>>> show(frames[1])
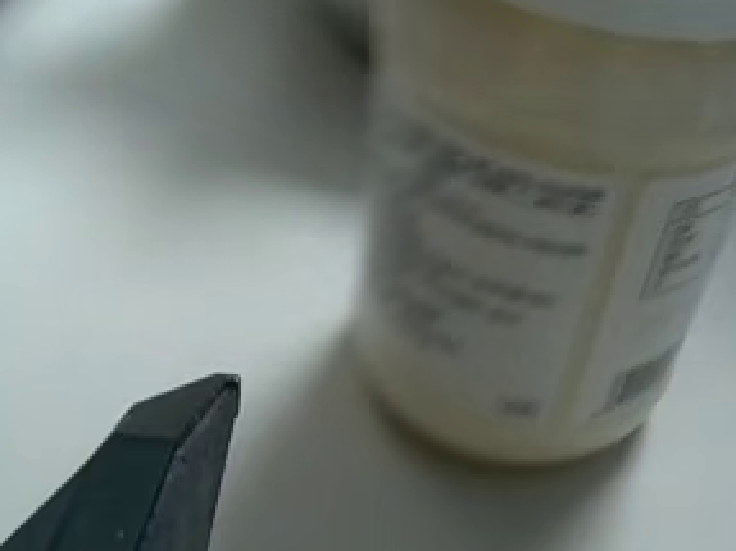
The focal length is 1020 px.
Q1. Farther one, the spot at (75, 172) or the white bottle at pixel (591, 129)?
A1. spot at (75, 172)

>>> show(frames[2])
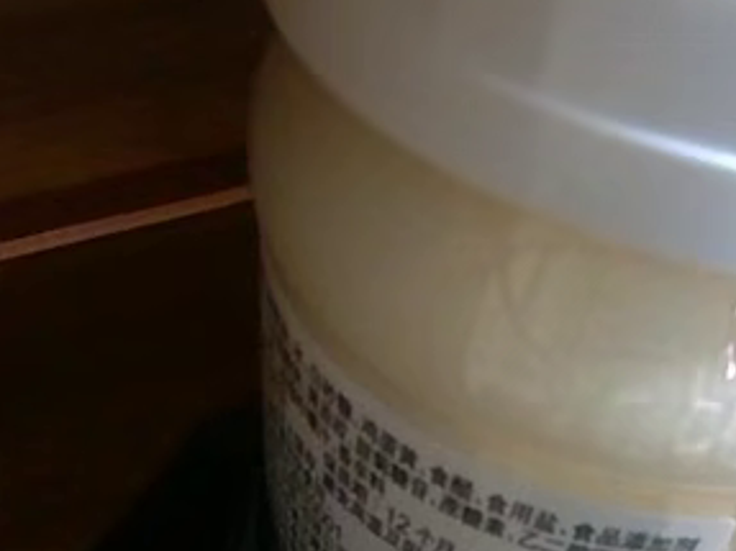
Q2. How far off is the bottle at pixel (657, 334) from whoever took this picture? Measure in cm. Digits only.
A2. 5.4

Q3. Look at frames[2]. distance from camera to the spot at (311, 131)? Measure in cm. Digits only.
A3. 6.1

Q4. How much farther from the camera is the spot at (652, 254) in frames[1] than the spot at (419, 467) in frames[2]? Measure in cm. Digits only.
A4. 7.7

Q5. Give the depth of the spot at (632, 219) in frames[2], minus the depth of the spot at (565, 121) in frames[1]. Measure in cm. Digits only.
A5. -7.9

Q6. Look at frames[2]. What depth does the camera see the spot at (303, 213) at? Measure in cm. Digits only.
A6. 6.3

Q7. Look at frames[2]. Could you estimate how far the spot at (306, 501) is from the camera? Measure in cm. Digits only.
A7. 7.3

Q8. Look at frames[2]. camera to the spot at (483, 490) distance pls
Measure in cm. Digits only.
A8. 6.1

